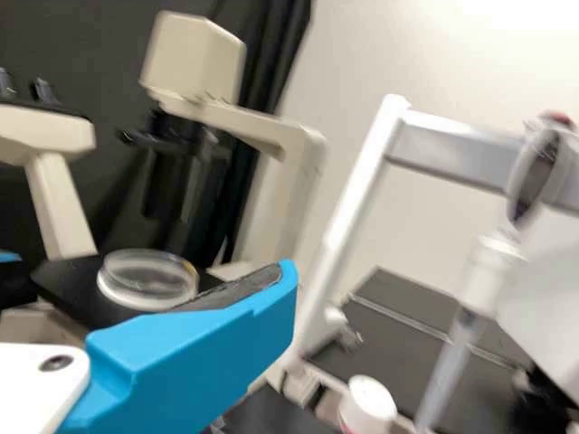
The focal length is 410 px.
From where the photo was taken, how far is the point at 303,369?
40.1 cm

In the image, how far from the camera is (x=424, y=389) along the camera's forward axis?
1.349ft

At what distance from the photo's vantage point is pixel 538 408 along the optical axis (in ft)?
1.41
